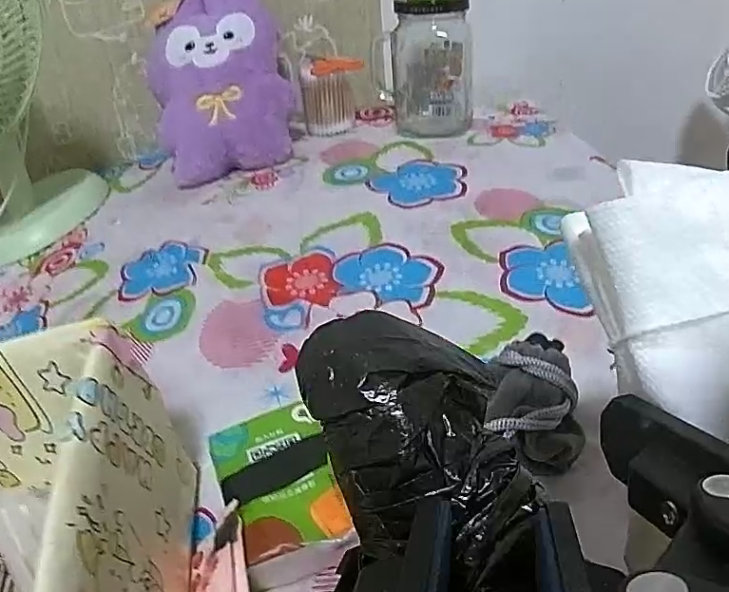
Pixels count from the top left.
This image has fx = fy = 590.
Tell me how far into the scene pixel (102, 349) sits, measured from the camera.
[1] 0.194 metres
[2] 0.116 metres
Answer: [1]
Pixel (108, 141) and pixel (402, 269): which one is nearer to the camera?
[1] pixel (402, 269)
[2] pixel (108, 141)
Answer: [1]
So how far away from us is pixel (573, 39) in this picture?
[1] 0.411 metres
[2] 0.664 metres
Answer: [2]
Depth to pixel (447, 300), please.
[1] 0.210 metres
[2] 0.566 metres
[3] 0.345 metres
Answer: [3]
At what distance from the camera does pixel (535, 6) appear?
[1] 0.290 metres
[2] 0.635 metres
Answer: [2]
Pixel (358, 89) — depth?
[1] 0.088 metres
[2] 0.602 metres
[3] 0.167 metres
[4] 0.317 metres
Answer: [2]
